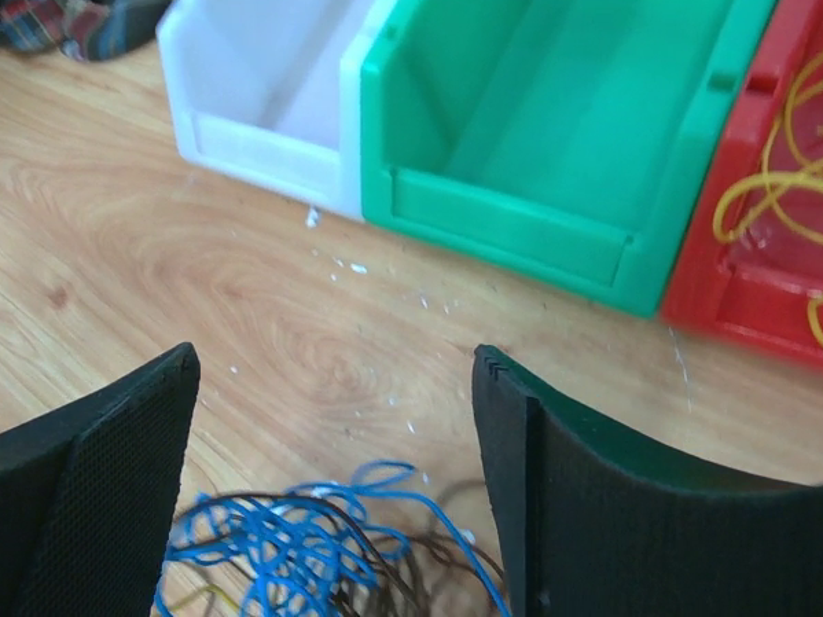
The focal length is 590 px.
### how much left or right till im lined up with the green tray near x=553, y=68
I need it in centimetres. Positive means right.
9.6

### Verify: TCP axis passes within 3 centimeters of the white bin near x=261, y=25. Answer yes or no.
no

### Determine if the end effector, advanced 26 centimeters along its pointing direction, would still be short of the green tray near x=553, y=68. Answer yes or no.
no

### Looking down the gripper's axis, how far ahead of the tips is the white bin near x=261, y=25 in centimetres?
23.0

